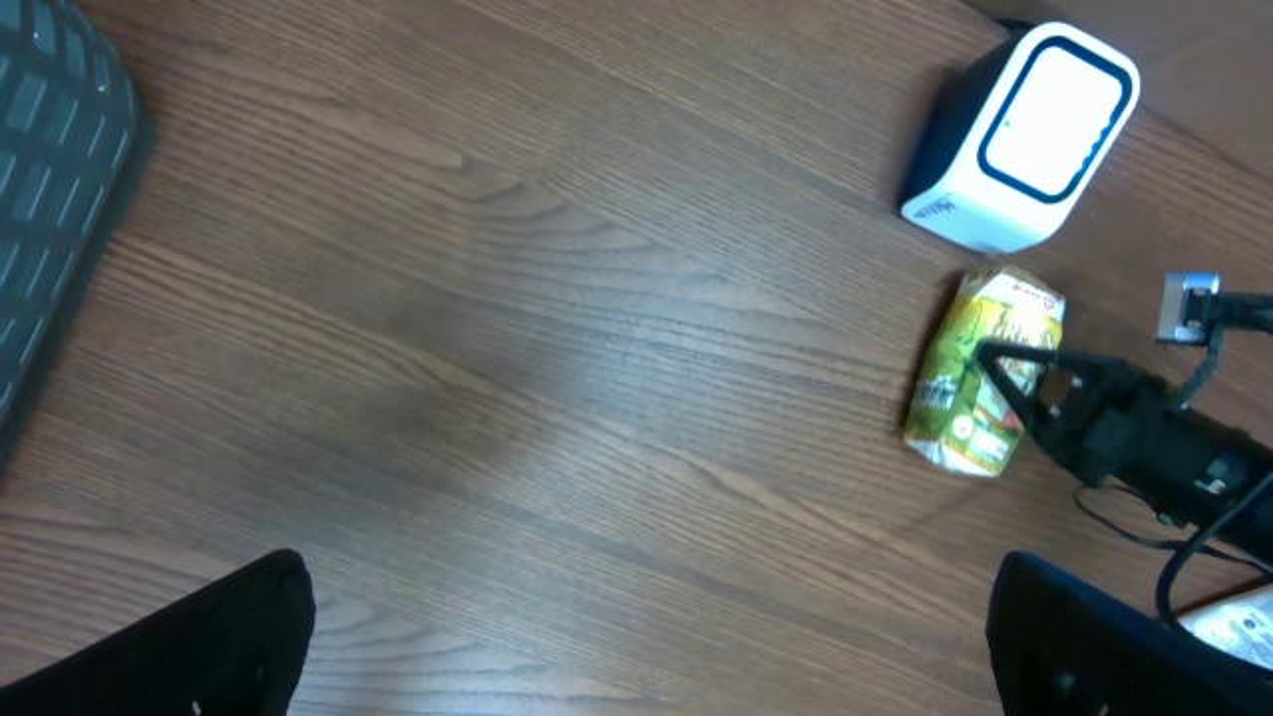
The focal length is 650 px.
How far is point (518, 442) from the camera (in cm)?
41.4
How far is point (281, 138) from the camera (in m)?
0.38
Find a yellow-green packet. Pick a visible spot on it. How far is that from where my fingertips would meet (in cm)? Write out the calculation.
Where the fingertips would meet: pixel (634, 589), depth ≈ 9.5 cm
Yellow-green packet: pixel (961, 430), depth ≈ 42.9 cm
Ahead = object depth - fingertip depth = 42.9 - 9.5 = 33.4 cm
Right of the fingertips ≈ 21.5 cm
Down from the fingertips ≈ 1.3 cm
Total distance = √(ahead² + right² + down²) = √(33.4² + 21.5² + 1.3²) = 39.7 cm
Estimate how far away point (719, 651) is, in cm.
44.3
